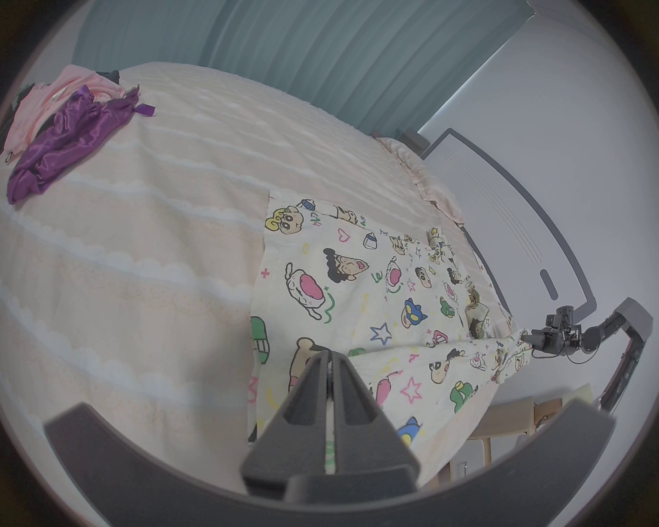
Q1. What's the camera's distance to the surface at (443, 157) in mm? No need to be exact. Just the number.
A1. 1041

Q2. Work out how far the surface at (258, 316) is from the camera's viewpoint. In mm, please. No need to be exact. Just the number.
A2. 126

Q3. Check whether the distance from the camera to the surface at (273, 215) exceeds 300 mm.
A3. No.

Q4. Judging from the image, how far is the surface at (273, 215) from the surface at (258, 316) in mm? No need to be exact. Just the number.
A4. 115

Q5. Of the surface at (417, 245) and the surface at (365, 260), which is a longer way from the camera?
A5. surface at (417, 245)

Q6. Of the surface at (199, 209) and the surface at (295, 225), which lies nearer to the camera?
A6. surface at (199, 209)

